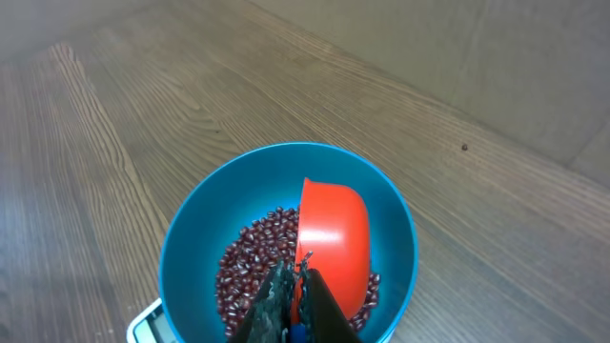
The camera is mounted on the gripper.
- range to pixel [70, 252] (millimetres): 336
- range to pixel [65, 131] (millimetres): 481
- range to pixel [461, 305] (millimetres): 258
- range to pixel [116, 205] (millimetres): 371
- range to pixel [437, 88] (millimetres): 415
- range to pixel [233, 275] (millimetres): 244
